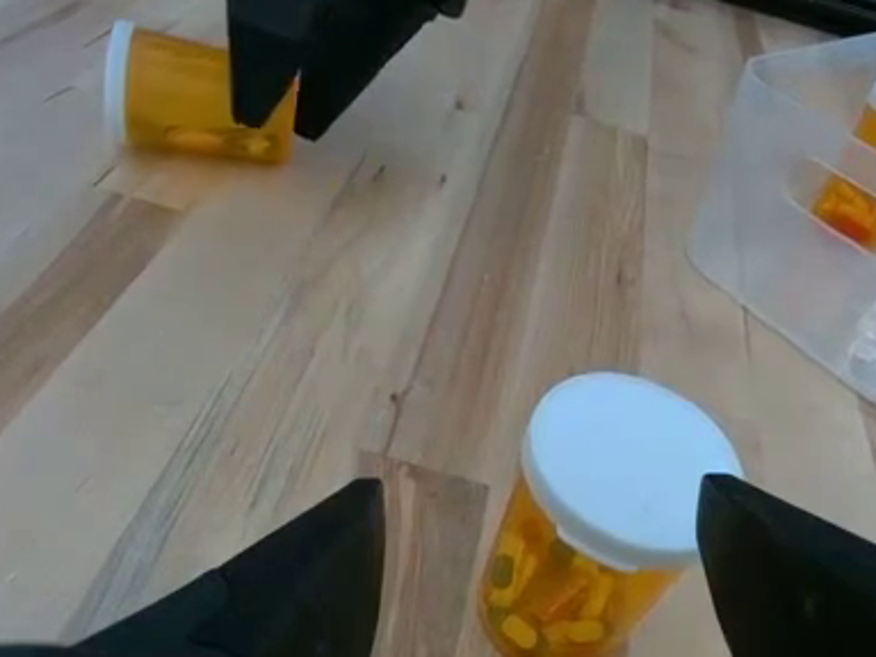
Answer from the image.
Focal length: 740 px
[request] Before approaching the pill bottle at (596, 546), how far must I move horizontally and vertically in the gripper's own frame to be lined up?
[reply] right: 1.2 cm; down: 2.3 cm
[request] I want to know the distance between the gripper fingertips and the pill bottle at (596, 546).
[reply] 3.7 cm
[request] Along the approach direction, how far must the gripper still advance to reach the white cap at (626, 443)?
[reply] 4.5 cm
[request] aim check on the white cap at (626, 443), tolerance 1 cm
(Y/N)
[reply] N
